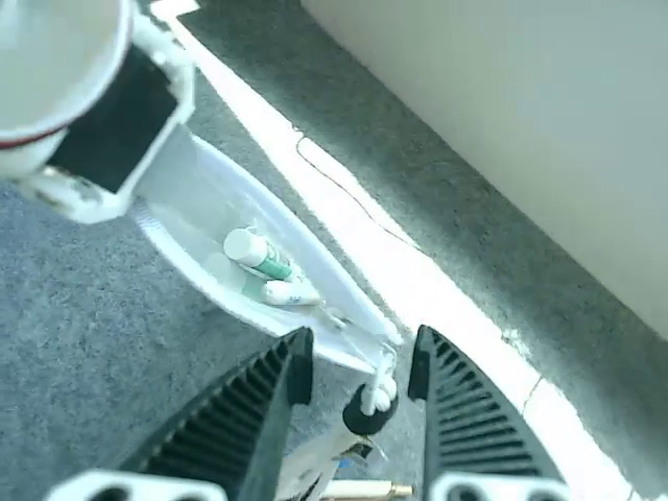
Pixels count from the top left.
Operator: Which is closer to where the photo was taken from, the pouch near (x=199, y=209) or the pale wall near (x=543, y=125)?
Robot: The pouch
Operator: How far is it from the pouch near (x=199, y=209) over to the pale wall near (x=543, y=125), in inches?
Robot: 14.3 in
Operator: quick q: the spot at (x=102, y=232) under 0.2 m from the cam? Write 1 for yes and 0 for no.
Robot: 0
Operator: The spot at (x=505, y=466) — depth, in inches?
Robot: 3.1 in
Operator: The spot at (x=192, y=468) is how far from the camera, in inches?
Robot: 3.1 in
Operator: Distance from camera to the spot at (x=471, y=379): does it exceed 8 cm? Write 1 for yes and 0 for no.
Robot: 1
